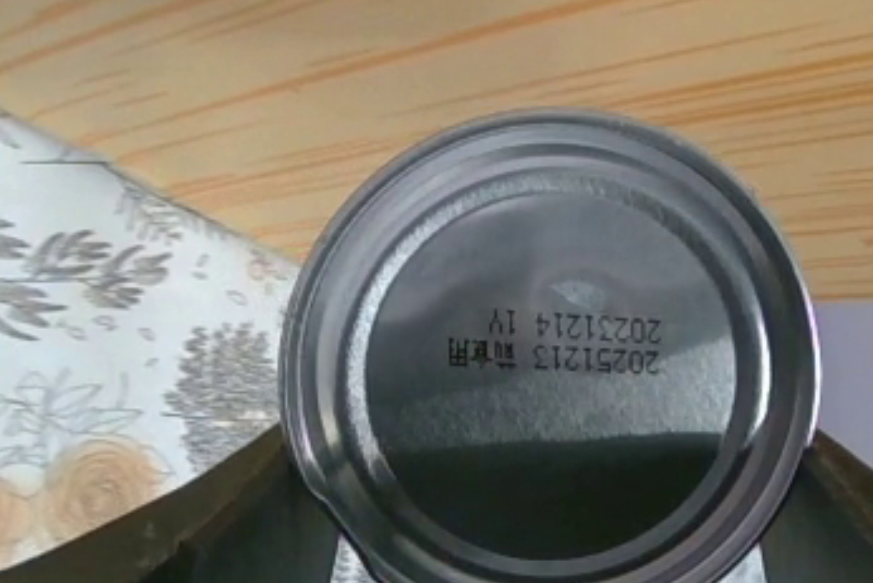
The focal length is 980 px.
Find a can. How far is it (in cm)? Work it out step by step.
Location: (551, 349)
Endpoints: (341, 527), (766, 215)
Size in the image = sqrt((766 - 341)^2 + (527 - 215)^2) = 527 px
Real size ≈ 6.3 cm
Distance from the camera = focal length * real size / size in the image = 980 * 6.3 / 527 = 11.7 cm
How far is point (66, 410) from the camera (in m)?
0.306
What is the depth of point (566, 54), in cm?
21.6
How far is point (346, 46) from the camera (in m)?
0.227
